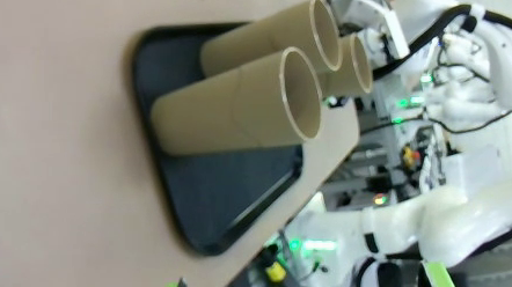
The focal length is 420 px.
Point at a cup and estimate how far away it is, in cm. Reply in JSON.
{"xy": [262, 103], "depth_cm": 34.5}
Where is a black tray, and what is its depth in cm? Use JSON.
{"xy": [218, 192], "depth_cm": 50.0}
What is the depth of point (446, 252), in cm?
80.4
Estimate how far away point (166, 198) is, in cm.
42.6
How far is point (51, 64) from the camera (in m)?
0.324
